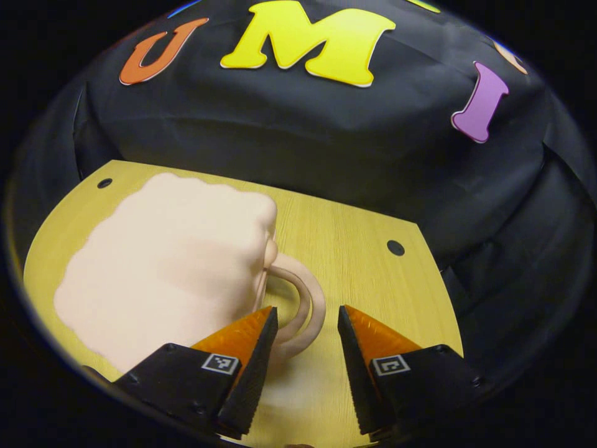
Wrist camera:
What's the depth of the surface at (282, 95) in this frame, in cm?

38.0

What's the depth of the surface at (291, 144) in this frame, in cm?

48.2

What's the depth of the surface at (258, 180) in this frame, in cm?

57.5

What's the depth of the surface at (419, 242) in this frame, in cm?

51.7

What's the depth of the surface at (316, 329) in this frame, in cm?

17.0

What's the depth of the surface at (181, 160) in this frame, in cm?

52.9

